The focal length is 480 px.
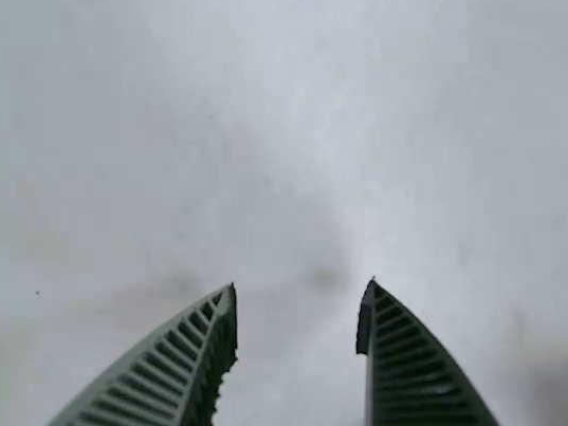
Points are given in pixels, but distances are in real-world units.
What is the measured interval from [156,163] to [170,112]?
16mm

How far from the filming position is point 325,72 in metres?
0.149

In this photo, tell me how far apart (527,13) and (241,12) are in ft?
0.301

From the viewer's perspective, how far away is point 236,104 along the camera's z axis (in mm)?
145

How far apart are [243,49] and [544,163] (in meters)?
0.104

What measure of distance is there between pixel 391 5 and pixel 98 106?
95mm

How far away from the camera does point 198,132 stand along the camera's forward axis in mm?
144

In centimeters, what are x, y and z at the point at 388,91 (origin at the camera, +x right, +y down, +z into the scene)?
(3.3, -3.8, 15.3)

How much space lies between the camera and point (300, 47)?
147 mm

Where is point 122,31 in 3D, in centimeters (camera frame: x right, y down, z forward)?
(-4.8, -5.4, 14.0)

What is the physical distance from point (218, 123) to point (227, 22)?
0.030m

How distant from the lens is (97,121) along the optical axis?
140 mm

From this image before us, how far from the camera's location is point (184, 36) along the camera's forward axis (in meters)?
0.142

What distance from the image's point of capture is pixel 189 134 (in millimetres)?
143

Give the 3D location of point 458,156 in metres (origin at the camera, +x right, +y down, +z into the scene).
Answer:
(0.056, -0.018, 0.158)

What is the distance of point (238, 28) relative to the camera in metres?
0.145

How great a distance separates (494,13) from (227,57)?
0.285 feet

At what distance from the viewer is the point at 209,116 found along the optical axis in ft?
0.472
